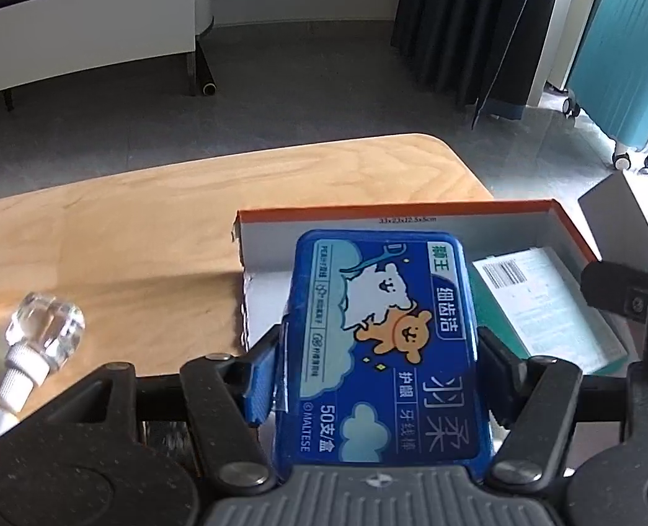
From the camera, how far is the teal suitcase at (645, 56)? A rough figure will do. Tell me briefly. Looks like 0.93m.
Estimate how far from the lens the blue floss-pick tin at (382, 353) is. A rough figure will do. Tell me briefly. About 0.12m from the camera.
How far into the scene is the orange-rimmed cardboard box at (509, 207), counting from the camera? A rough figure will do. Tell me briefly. Roughly 0.30m.
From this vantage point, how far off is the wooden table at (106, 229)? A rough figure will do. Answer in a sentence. It's roughly 0.32m from the lens.
